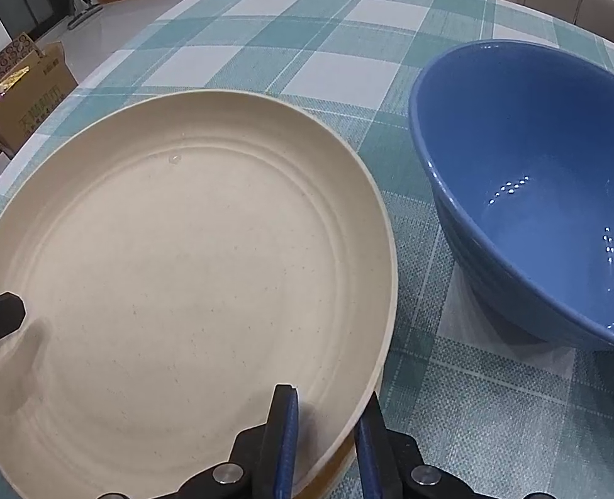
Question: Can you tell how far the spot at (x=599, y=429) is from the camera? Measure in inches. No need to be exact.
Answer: 5 in.

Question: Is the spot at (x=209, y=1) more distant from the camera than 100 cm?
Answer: No.

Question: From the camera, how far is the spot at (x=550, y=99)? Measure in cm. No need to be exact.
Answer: 17 cm.

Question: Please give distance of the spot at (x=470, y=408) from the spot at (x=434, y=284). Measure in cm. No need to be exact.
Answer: 7 cm.

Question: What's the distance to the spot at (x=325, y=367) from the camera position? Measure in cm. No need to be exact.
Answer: 13 cm.

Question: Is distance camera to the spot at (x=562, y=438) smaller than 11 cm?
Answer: No.

